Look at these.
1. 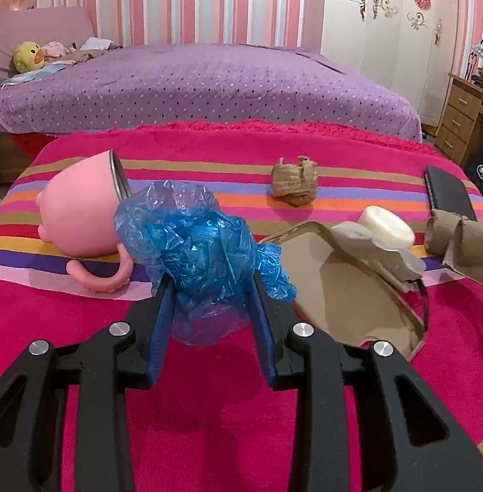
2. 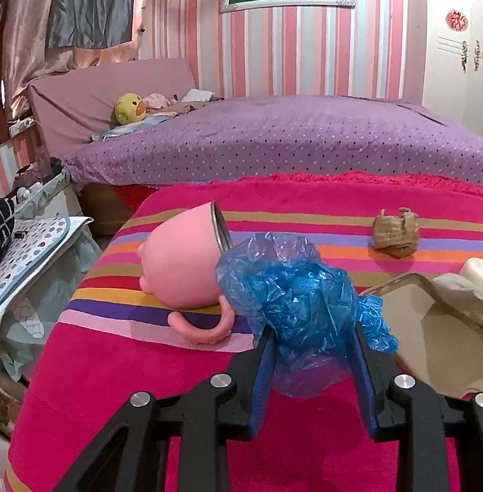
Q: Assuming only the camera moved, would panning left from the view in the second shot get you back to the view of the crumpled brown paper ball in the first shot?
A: No.
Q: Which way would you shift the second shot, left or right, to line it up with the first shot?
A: Left.
